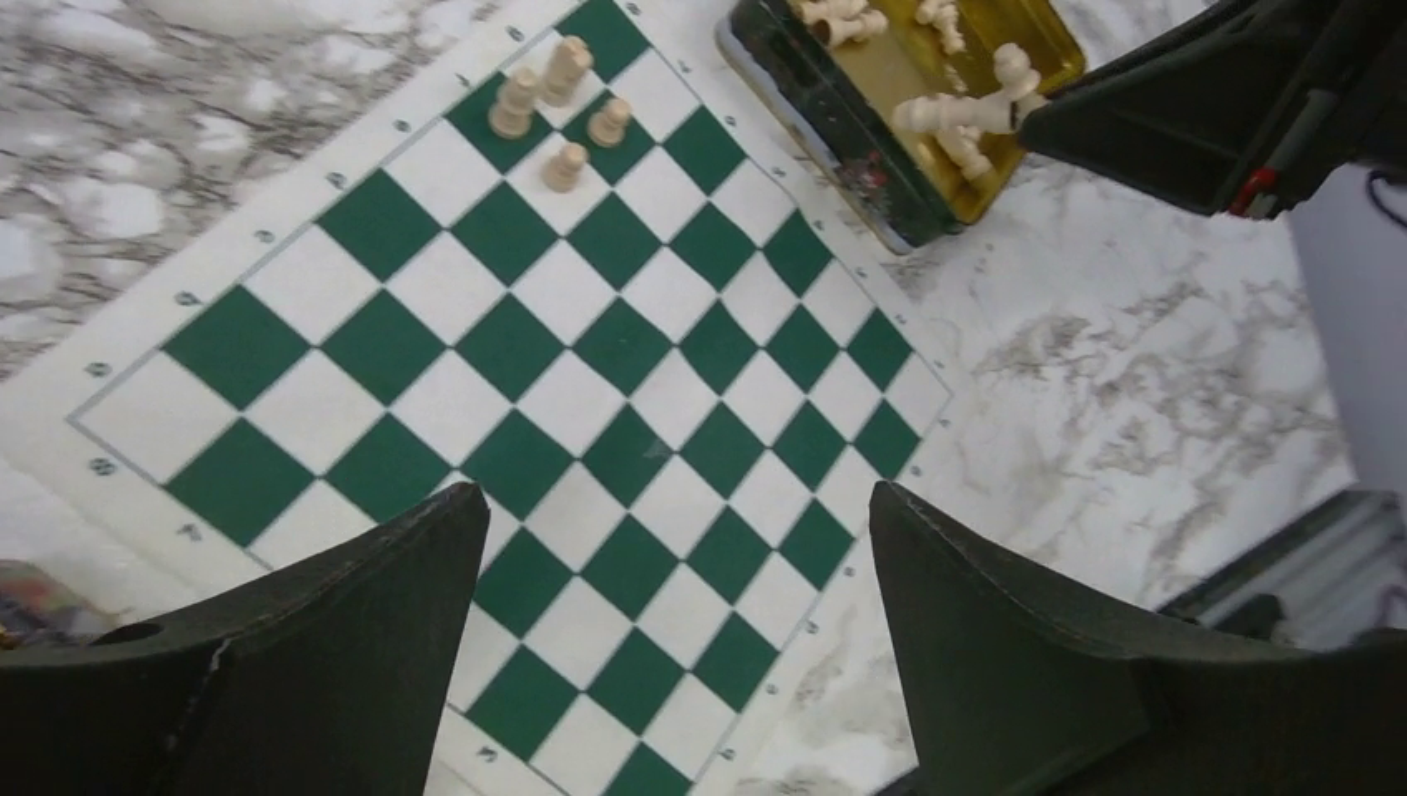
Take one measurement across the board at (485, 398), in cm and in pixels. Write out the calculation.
Physical span ~ 33.4 cm
Edge pixels: (289, 174), (771, 725)
Span in the image = sqrt((771 - 289)**2 + (725 - 174)**2) = 732 px
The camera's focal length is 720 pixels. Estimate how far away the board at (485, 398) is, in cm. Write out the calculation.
Distance = focal length * physical span / span in the image = 720 * 33.4 / 732 = 32.9 cm
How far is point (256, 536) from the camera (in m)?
0.273
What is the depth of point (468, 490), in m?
0.139
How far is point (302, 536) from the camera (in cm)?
28.0
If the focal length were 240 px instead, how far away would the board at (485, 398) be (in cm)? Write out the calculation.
Distance = focal length * physical span / span in the image = 240 * 33.4 / 732 = 11.0 cm
